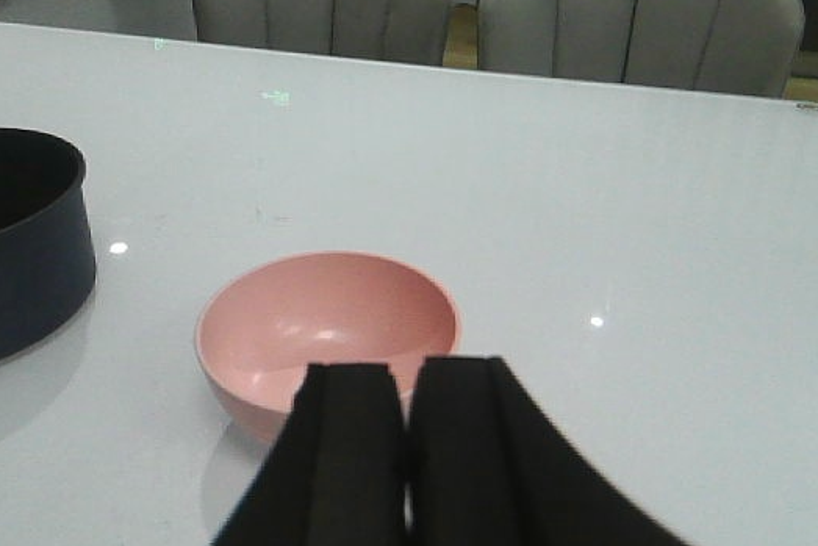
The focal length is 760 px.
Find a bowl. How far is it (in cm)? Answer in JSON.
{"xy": [324, 307], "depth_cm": 44.6}
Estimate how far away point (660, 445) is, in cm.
39.5
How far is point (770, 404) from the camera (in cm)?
42.0
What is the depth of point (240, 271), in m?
0.535
